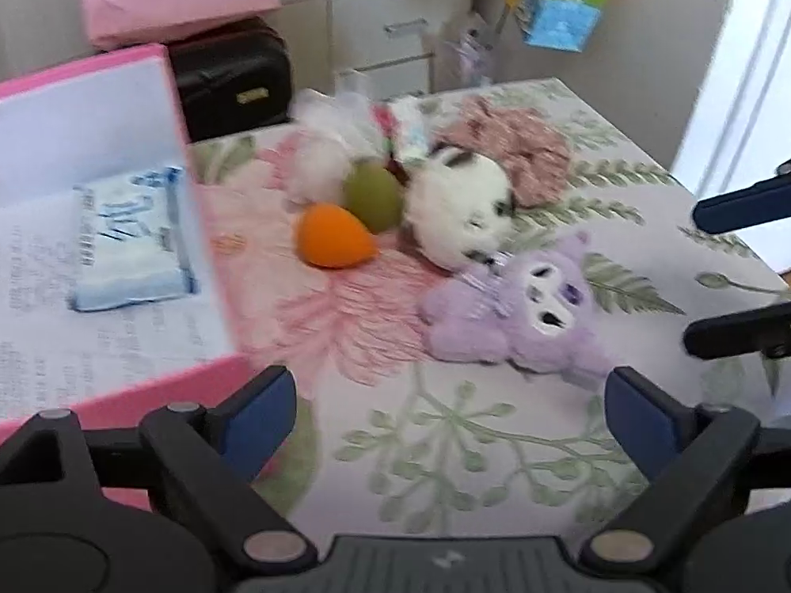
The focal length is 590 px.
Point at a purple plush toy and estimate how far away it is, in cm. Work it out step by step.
Pixel: (523, 308)
Endpoints: (426, 337), (594, 306)
Size in pixels = √((594 - 426)² + (337 - 306)²) = 171 px
True size ≈ 10.0 cm
Distance from the camera = focal length · true size / size in pixels = 590 · 10.0 / 171 = 34.5 cm
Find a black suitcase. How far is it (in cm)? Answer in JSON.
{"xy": [233, 76], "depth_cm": 86.2}
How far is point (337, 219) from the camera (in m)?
0.374
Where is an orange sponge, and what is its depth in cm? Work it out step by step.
Pixel: (334, 237)
Endpoints: (295, 235), (370, 235)
Size in pixels = 370 - 295 = 75 px
True size ≈ 4.9 cm
Distance from the camera = focal length · true size / size in pixels = 590 · 4.9 / 75 = 38.5 cm
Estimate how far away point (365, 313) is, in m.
0.364
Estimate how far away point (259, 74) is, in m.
0.884
